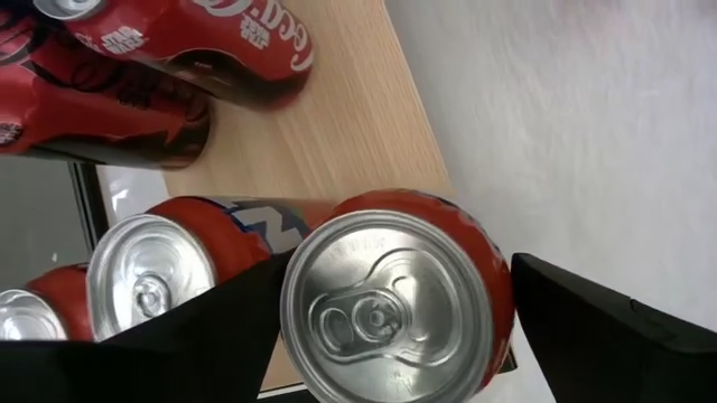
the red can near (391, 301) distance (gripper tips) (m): 0.023
